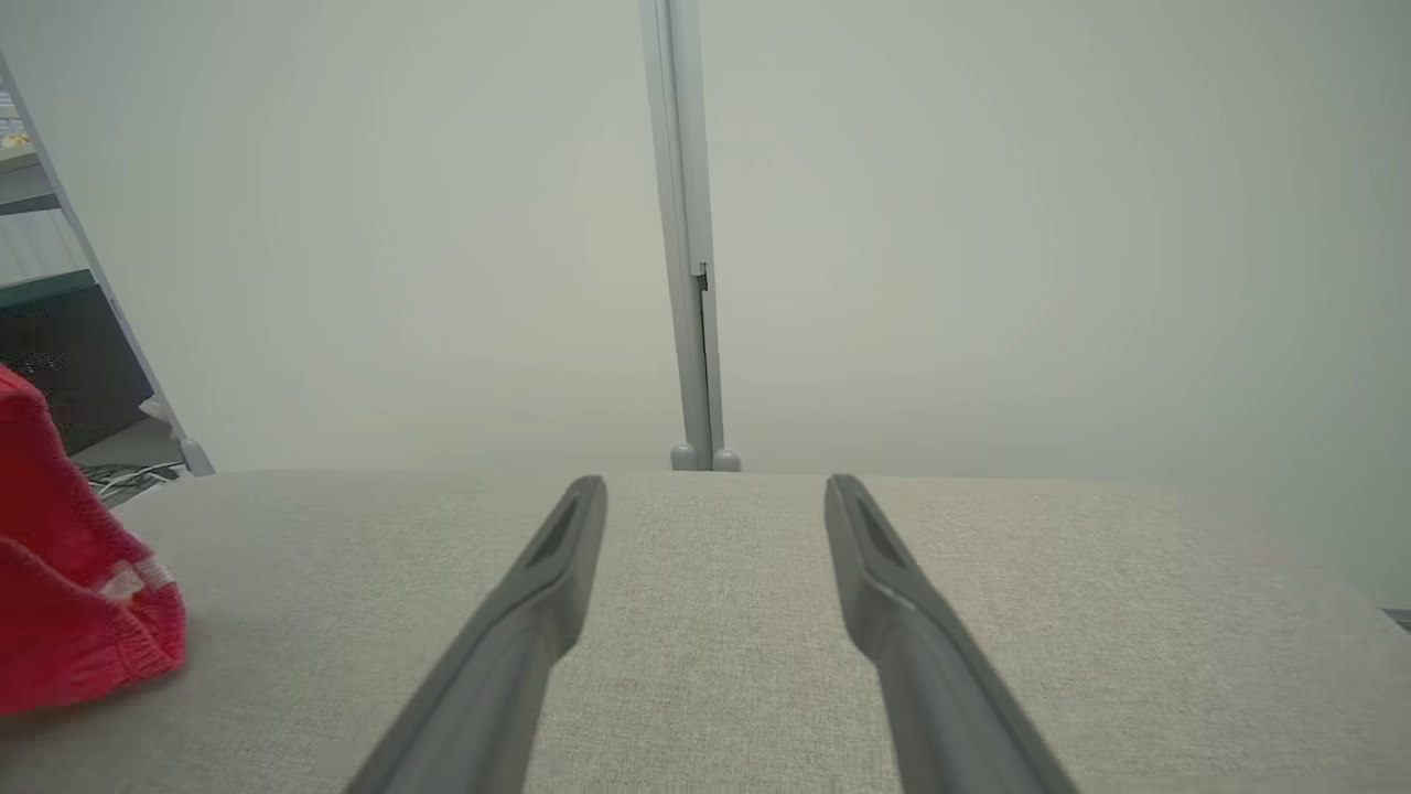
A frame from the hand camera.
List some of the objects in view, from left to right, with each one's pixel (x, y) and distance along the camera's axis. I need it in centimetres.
1. white partition panel: [345, 233], 76.8 cm
2. white partition panel: [1140, 239], 56.3 cm

